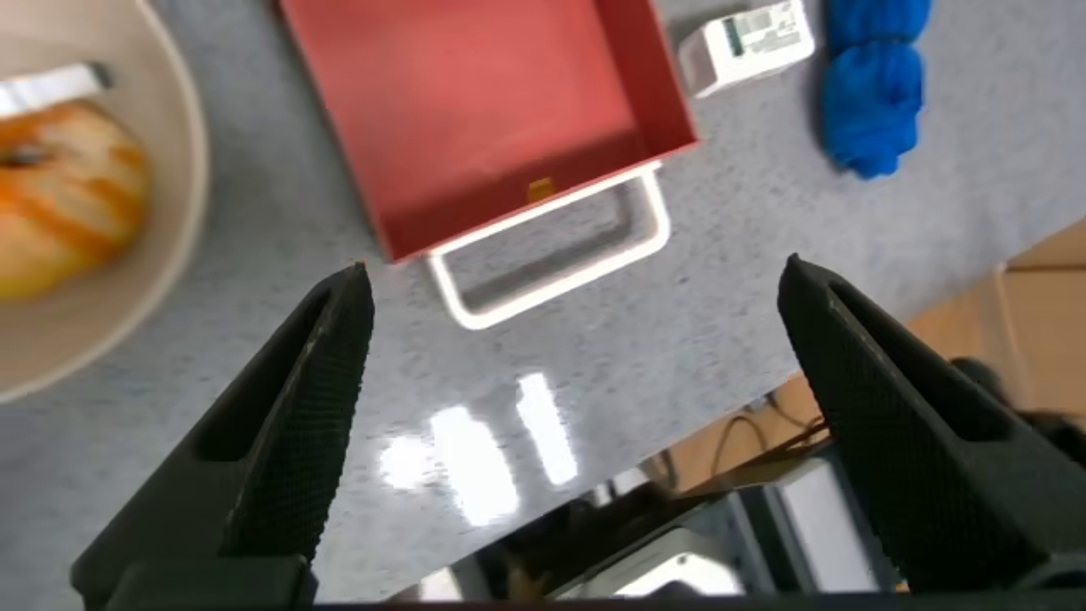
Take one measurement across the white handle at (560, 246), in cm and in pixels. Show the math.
Real size ~ 15.2 cm
Edges: (441, 295), (664, 204)
Size in the image = sqrt((664 - 441)**2 + (295 - 204)**2) = 241 px
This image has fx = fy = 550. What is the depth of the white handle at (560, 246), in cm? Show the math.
Distance = focal length * real size / size in the image = 550 * 15.2 / 241 = 34.7 cm
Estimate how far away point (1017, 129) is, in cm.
50.0
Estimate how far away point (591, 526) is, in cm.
51.2
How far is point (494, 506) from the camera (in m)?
0.359
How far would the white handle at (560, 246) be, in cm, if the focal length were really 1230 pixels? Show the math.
Distance = focal length * real size / size in the image = 1230 * 15.2 / 241 = 77.6 cm
